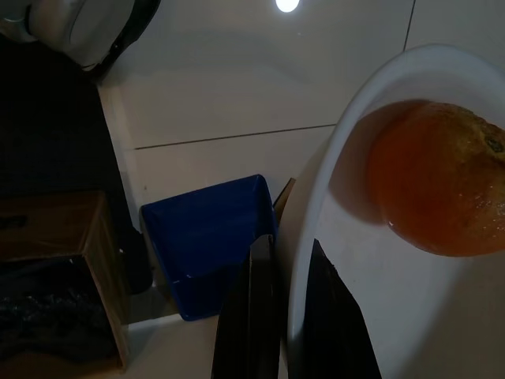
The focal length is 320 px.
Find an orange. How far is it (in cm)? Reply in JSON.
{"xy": [438, 190], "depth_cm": 10.8}
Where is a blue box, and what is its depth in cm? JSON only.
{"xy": [204, 236], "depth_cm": 82.2}
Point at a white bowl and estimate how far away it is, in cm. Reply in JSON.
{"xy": [336, 154], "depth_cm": 7.3}
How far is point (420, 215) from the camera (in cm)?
11.2
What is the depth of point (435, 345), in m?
0.148
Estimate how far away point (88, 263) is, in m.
0.530
